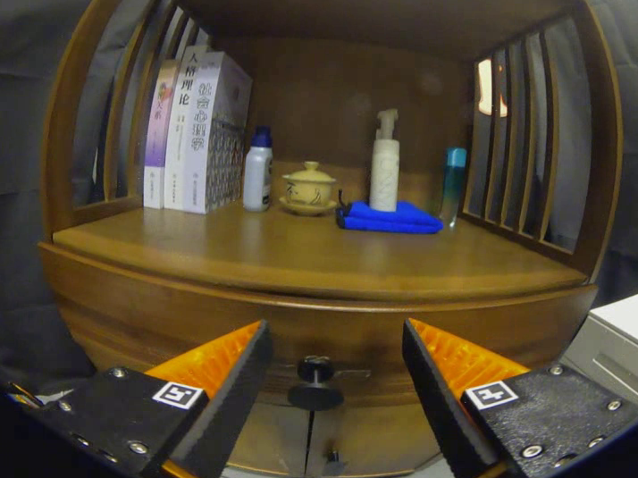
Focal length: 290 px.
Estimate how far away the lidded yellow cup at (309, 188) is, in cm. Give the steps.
Real size ≈ 7.7 cm
Edges: (283, 188), (336, 188)
Size in pixels = 336 - 283 = 53 px
Distance from the camera = focal length × real size / size in pixels = 290 × 7.7 / 53 = 42.1 cm
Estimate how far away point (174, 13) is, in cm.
29.3
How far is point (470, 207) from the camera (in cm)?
51.7
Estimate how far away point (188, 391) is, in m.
0.06
